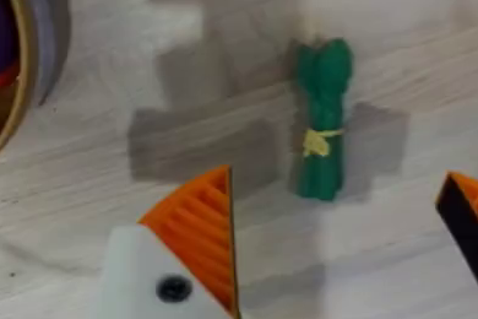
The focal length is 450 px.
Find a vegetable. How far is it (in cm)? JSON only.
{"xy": [321, 118], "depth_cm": 27.6}
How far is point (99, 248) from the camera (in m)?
0.30
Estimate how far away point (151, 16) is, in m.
0.27
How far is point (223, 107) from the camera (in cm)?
29.0
